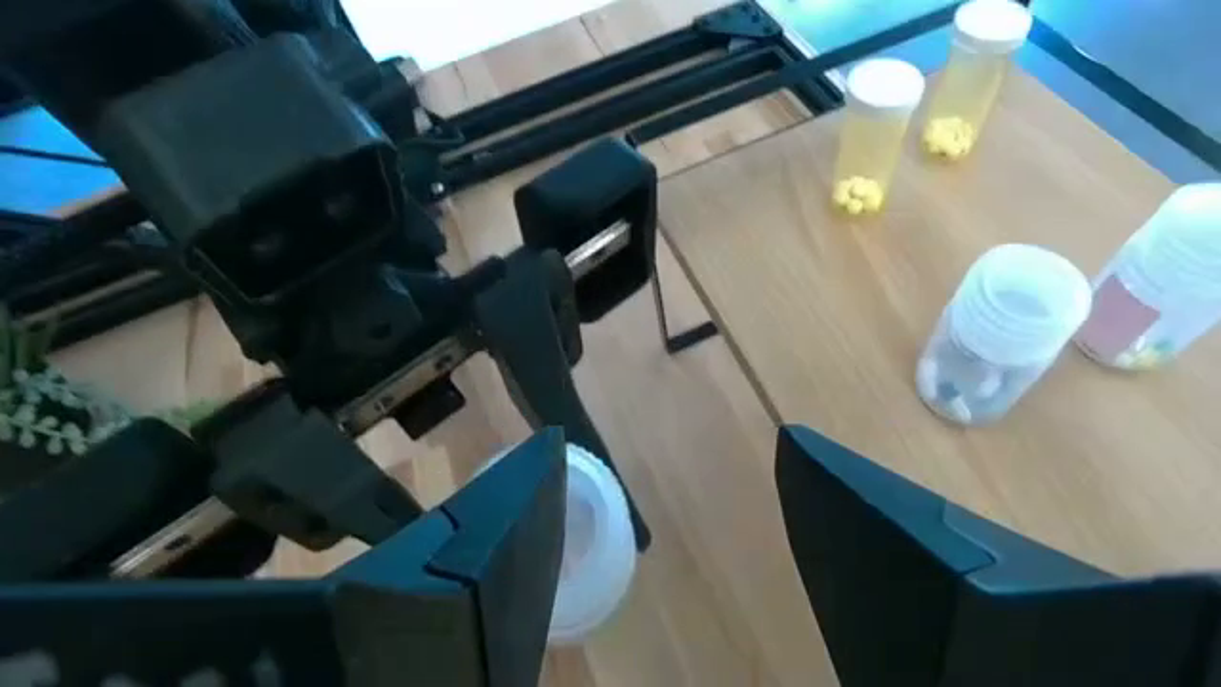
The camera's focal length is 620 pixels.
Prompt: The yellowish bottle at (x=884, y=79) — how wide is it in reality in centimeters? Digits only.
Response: 2.4

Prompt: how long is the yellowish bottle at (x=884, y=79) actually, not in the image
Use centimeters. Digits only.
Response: 6.5

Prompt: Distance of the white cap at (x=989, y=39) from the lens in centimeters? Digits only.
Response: 22.9

